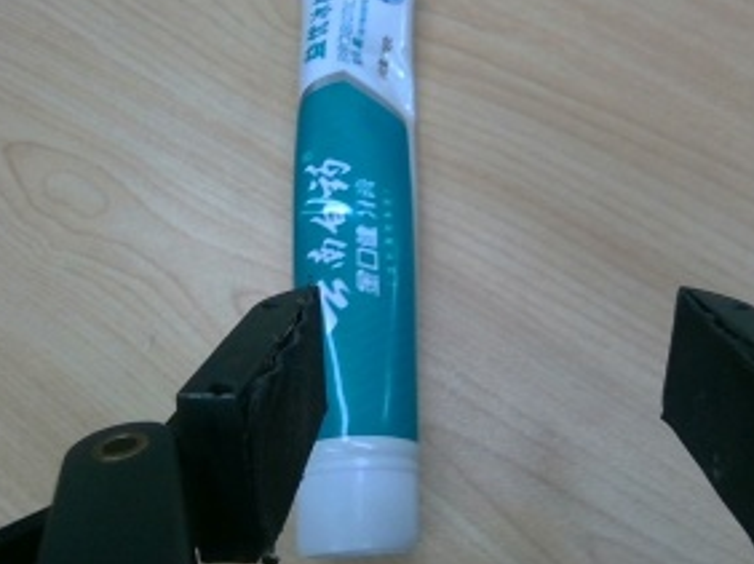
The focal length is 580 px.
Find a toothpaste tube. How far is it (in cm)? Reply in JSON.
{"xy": [356, 220], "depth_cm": 15.6}
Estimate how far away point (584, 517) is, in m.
0.149
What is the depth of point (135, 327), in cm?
16.6
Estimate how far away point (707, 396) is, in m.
0.087
